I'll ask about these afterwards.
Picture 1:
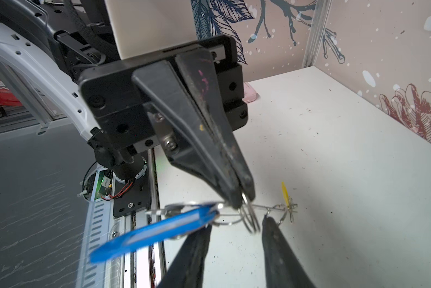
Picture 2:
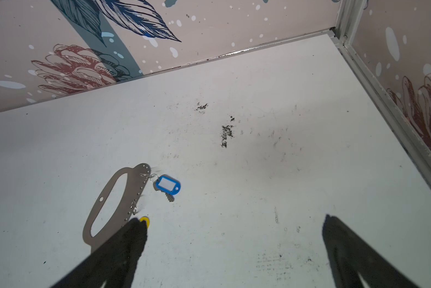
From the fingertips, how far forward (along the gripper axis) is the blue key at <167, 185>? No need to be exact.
7 in.
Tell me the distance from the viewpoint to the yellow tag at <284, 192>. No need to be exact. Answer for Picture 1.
16 in.
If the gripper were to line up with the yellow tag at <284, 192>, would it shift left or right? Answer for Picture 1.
Right.
